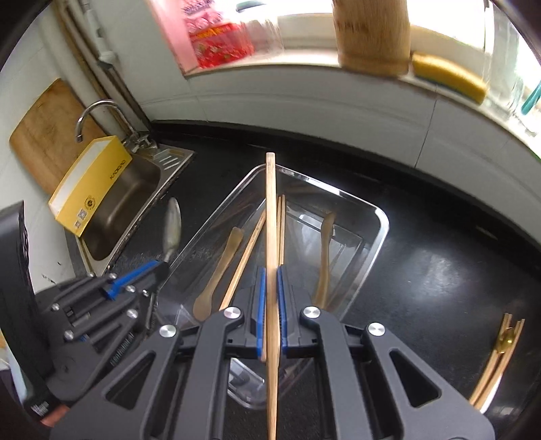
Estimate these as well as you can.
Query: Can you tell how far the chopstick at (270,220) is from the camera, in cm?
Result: 13.6 cm
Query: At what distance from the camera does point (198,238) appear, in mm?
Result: 262 mm
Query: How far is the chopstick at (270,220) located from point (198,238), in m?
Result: 0.160 m
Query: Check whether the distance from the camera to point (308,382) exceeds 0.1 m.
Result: yes
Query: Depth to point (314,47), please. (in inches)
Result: 9.6 in
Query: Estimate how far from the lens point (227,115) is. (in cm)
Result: 38.8 cm
